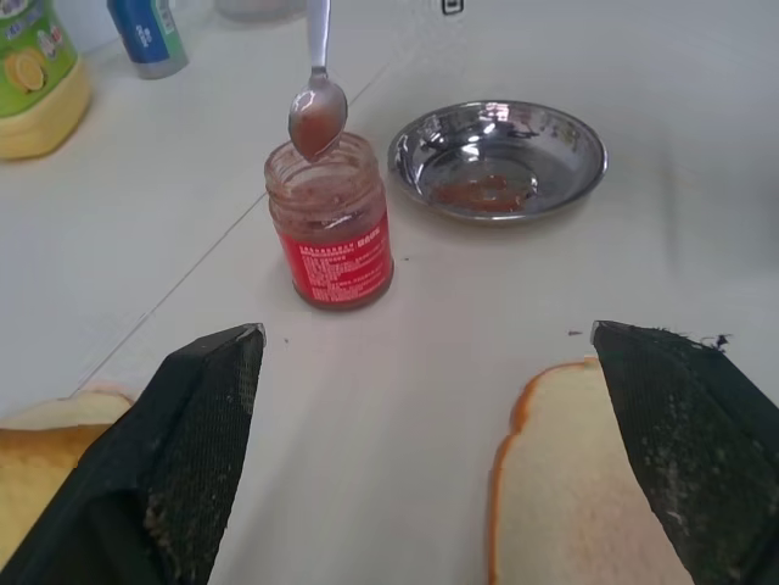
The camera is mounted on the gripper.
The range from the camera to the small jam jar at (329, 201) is 8 inches.
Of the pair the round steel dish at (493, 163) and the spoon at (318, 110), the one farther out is the round steel dish.
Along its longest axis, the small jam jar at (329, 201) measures 3 inches.
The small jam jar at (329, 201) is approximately 2 inches in width.
